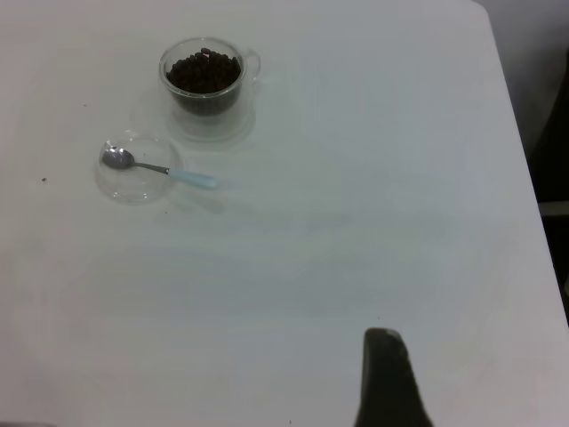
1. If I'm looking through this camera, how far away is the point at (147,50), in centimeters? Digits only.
66.3
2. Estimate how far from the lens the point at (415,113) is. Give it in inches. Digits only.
24.4
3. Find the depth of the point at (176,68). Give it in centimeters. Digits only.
55.7
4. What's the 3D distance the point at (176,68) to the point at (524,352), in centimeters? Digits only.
42.7
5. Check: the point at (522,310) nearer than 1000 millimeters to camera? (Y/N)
Y
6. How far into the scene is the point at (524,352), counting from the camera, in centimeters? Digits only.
47.6
